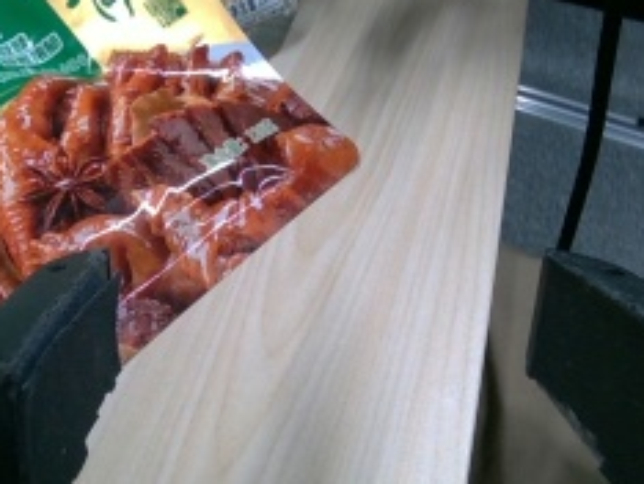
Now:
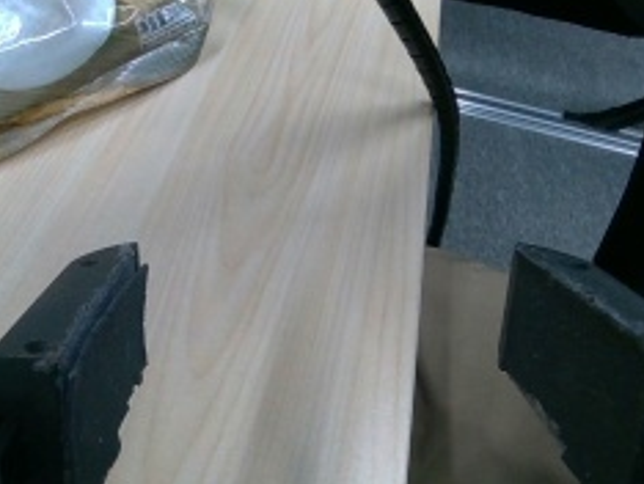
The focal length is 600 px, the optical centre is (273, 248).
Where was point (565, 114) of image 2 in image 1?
[640, 120]
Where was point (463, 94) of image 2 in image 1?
[532, 94]
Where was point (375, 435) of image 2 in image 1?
[439, 427]
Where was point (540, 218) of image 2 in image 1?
[604, 227]
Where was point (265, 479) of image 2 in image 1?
[330, 458]
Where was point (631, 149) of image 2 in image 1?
out of view
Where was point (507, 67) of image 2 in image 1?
[582, 68]
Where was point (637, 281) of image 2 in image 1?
out of view
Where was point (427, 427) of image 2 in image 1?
[483, 426]
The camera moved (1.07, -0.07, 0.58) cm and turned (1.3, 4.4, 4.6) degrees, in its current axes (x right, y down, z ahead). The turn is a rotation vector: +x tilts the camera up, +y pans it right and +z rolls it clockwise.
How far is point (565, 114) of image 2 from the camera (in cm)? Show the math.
Match in image 1: (640, 120)
Lens distortion: small
Corrected for the turn = (640, 120) rotated by (-1.3, -4.4, -4.6) degrees = (568, 113)
Parallax in x = 568 - 565 = 3 px, too small to triangulate
Estimated depth ≈ 139.1 cm
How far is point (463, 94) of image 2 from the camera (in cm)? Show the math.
Match in image 1: (532, 94)
Lens distortion: small
Corrected for the turn = (532, 94) rotated by (-1.3, -4.4, -4.6) degrees = (466, 95)
Parallax in x = 466 - 463 = 3 px, too small to triangulate
Estimated depth ≈ 139.9 cm
